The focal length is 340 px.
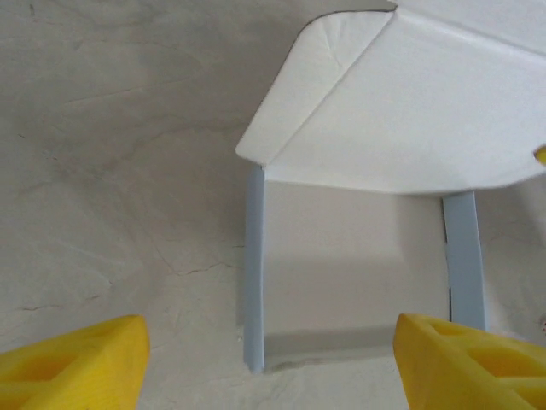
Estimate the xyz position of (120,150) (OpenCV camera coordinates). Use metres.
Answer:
(-0.117, -0.044, 0.265)

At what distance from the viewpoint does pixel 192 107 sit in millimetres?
294

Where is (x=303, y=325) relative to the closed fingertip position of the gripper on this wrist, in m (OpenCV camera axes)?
(0.029, 0.065, 0.189)

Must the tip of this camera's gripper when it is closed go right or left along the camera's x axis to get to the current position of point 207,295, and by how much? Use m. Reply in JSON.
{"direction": "left", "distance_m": 0.048}

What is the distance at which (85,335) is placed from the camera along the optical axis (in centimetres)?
7.8

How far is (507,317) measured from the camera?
0.359 m

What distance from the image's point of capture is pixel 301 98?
0.539 ft

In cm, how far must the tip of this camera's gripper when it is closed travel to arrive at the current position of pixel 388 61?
12.2

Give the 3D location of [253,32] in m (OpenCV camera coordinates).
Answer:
(-0.014, -0.174, 0.334)

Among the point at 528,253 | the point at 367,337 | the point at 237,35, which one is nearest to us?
the point at 367,337

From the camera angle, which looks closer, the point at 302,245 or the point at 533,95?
the point at 533,95

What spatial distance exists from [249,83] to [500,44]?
218mm

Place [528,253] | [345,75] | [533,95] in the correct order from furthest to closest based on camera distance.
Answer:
[528,253] → [533,95] → [345,75]

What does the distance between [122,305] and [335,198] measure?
203mm

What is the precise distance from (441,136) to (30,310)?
0.293 metres

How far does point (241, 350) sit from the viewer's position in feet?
0.854

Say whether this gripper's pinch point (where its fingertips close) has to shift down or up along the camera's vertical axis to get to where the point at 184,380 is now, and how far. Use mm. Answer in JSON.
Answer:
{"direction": "down", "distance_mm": 92}

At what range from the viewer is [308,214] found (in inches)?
12.06

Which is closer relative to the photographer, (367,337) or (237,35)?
(367,337)

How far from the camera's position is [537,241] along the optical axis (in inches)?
15.88

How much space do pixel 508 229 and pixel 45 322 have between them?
1.536 feet

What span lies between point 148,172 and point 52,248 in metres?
0.087

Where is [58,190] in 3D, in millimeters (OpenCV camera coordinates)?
(-154, -11, 243)

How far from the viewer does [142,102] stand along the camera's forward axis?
280mm

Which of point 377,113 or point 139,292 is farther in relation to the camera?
point 139,292

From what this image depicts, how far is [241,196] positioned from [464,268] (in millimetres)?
240

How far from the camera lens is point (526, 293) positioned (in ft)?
1.239
